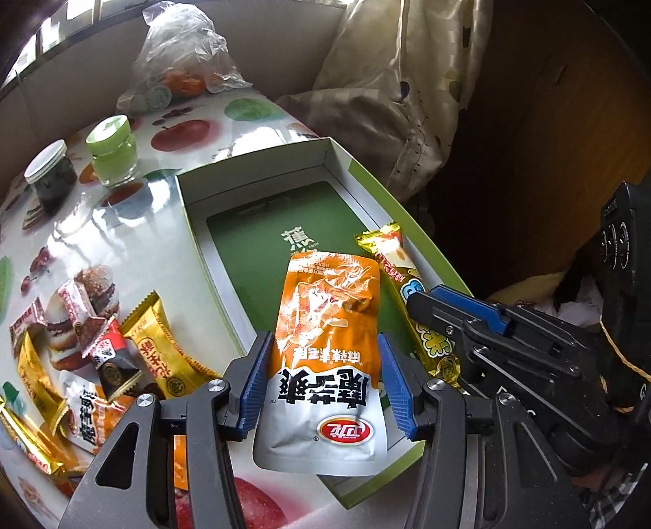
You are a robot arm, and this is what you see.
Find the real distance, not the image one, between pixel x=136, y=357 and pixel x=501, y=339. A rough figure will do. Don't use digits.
Nineteen centimetres
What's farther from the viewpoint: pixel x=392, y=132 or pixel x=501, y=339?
Pixel x=392, y=132
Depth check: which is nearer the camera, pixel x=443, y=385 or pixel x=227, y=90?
Pixel x=443, y=385
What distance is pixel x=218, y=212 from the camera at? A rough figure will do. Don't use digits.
Nineteen centimetres
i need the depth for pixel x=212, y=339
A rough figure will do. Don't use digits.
Fourteen centimetres
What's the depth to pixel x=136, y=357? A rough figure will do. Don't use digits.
Eleven centimetres
